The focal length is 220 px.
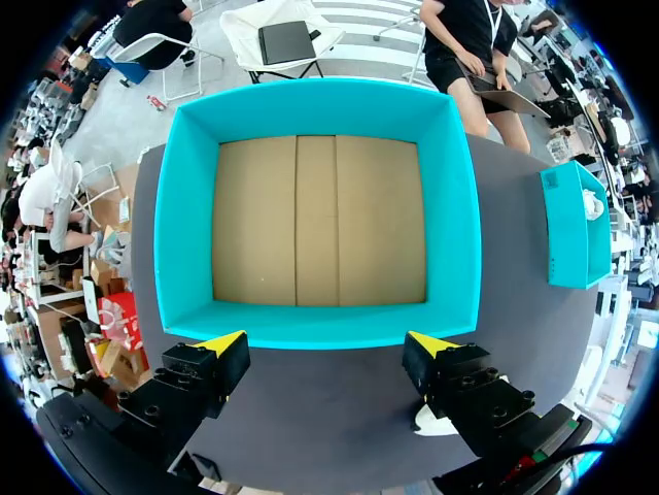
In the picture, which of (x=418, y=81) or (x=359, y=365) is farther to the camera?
(x=418, y=81)

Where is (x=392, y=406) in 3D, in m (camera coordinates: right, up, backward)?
(0.130, -0.307, -0.341)

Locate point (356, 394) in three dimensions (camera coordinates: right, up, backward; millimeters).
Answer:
(54, -262, -340)

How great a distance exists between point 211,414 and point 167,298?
211mm

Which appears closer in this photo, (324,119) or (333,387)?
(324,119)

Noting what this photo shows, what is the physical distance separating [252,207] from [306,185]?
9.3 centimetres

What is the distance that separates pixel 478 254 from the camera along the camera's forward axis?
7.89 inches

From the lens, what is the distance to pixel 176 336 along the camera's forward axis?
13.22 inches

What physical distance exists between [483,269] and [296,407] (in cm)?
44.7

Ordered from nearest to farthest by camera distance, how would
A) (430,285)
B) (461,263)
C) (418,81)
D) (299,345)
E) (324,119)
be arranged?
1. (299,345)
2. (461,263)
3. (324,119)
4. (430,285)
5. (418,81)

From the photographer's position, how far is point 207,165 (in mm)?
298

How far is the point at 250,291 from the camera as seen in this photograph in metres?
0.329

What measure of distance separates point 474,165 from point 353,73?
1.333 m

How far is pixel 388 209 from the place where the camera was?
33.2 centimetres

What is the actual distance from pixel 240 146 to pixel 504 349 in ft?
2.276

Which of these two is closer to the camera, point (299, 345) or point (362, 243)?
point (299, 345)

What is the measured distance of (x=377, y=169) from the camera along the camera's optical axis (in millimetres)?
331

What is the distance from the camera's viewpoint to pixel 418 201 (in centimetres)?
33.4

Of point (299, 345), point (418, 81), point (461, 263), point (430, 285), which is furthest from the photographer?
point (418, 81)

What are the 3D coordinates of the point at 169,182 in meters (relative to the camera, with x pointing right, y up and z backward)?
(-0.198, 0.088, -0.209)

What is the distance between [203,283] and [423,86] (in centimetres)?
171.6

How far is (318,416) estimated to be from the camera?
33.9 cm

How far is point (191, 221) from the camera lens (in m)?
0.268
